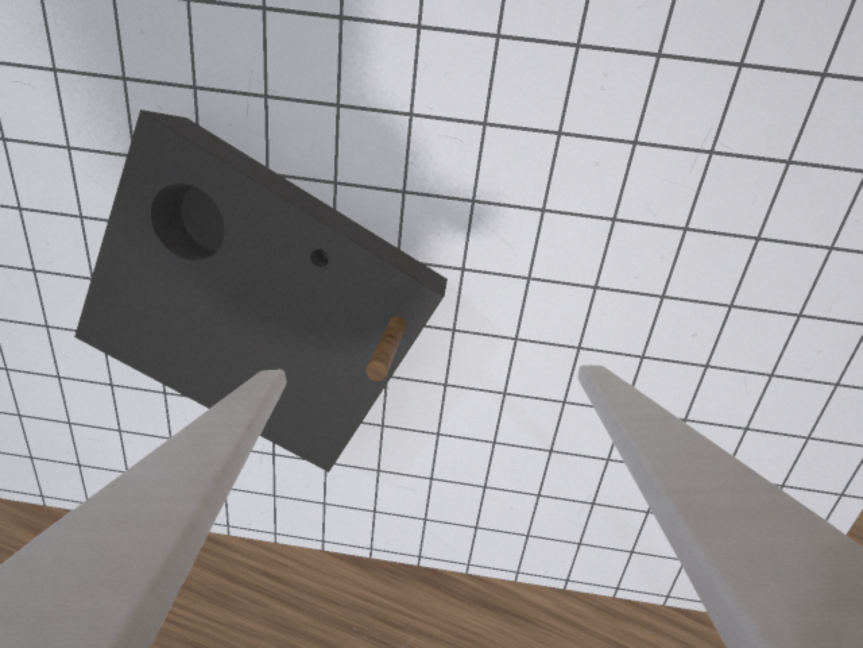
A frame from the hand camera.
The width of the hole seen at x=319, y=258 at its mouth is 0.007 m.
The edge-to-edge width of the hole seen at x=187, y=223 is 0.028 m.
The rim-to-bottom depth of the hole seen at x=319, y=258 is 0.012 m.
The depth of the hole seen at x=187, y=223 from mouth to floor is 0.018 m.
